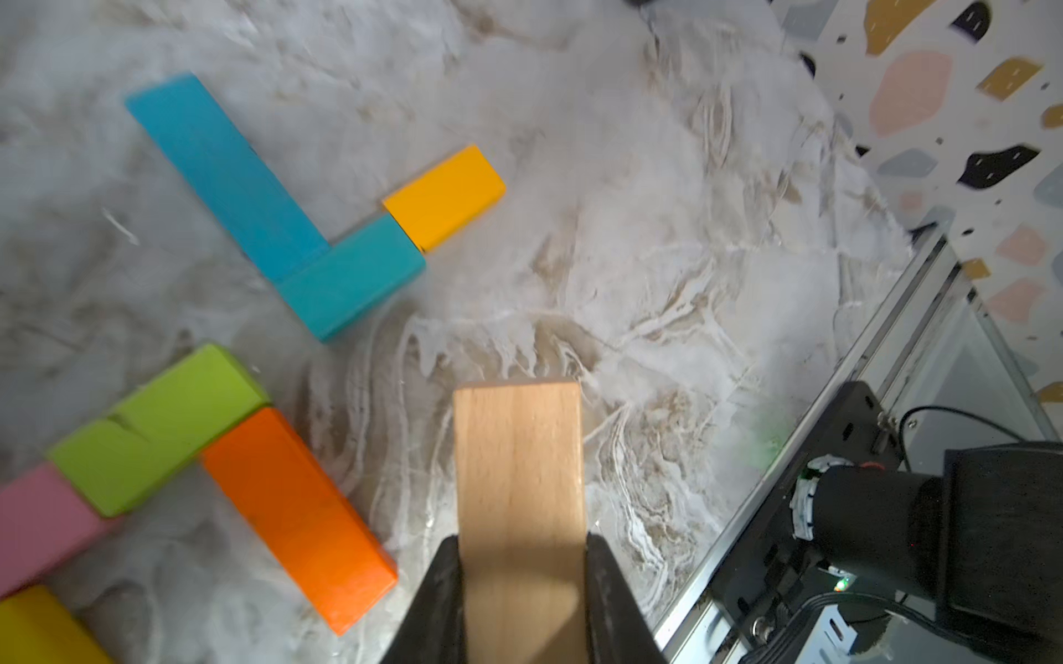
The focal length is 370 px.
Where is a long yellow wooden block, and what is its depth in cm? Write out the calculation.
Position in the image: (440, 201)
Edge pixels: (403, 229), (489, 164)
Size in the image = √((489 - 403)² + (229 - 164)²) = 108 px
Physical size ≈ 5.9 cm
Depth = focal length × physical size / size in the image = 370 × 5.9 / 108 = 20.2 cm
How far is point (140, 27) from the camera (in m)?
0.172
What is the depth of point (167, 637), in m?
0.145
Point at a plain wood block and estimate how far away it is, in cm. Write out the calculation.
Position in the image: (518, 436)
Edge pixels: (458, 527), (585, 521)
Size in the image = √((585 - 458)² + (527 - 521)²) = 127 px
Physical size ≈ 2.9 cm
Depth = focal length × physical size / size in the image = 370 × 2.9 / 127 = 8.4 cm
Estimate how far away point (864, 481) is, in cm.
22.2
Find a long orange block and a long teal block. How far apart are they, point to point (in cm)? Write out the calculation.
Long orange block: at (260, 462), depth ≈ 15.1 cm
Long teal block: at (374, 261), depth ≈ 17.6 cm
Offset in the image plane ≈ 8.9 cm
Depth offset = 17.6 - 15.1 = 2.5 cm
Total distance = √(offset in the image plane² + depth offset²) = √(8.9² + 2.5²) = 9.2 cm
